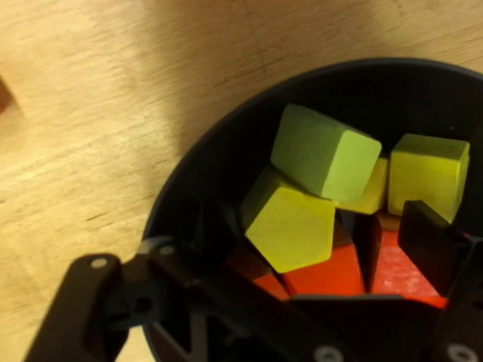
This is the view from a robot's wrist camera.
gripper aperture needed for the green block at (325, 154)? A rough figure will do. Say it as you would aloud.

three centimetres

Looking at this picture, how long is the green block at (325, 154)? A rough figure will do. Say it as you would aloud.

four centimetres

